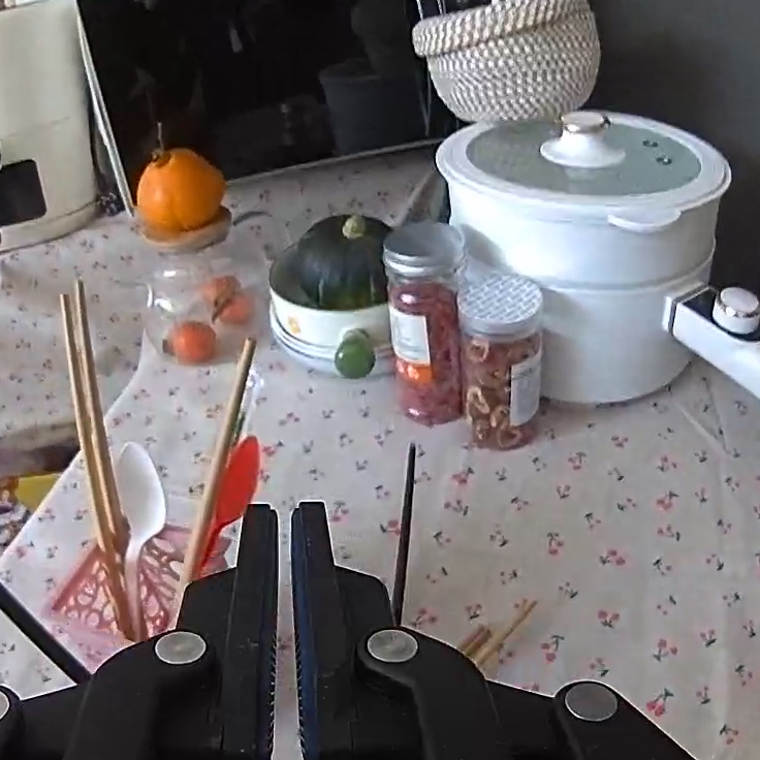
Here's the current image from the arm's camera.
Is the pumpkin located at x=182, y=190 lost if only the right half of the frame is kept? Yes
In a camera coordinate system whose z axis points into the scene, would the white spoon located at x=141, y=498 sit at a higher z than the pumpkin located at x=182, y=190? No
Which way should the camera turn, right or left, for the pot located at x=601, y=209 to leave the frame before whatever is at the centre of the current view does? Left
